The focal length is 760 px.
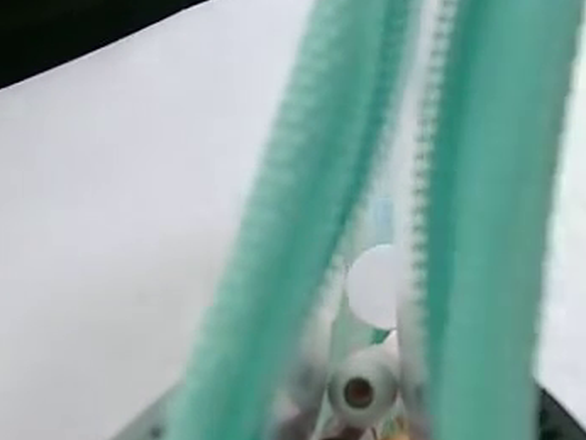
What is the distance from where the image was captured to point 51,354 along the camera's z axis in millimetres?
306

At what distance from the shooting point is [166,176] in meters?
0.34

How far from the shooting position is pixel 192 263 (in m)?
0.31

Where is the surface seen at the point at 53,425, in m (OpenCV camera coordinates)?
(-0.084, 0.073, 0.289)

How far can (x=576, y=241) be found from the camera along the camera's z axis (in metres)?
0.27

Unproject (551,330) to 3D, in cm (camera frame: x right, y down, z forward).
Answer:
(8.8, 3.8, 25.6)

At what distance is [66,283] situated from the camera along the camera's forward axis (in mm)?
322

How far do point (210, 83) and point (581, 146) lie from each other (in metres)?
0.17

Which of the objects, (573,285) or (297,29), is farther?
(297,29)

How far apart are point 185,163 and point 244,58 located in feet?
0.21

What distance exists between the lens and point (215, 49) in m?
0.38

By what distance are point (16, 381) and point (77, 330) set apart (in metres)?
0.03

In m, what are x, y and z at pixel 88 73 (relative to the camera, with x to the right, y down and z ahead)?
(-0.101, -0.073, 0.390)

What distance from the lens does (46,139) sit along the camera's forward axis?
0.37m

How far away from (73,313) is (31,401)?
35mm

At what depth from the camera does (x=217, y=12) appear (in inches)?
15.43

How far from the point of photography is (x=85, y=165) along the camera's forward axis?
35.6 centimetres

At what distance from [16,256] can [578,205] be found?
0.23 meters

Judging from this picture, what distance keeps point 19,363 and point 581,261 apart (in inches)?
8.40
